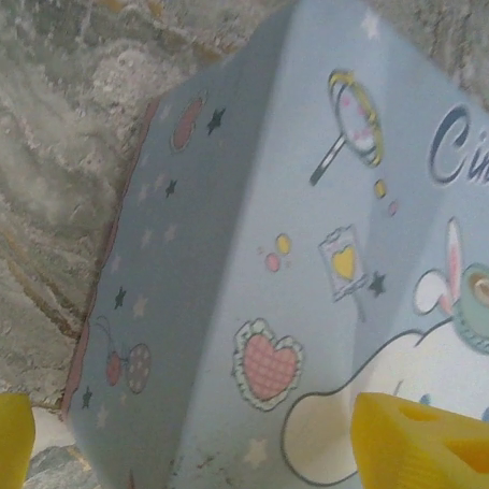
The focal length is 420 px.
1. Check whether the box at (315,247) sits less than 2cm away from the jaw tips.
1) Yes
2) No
2) No
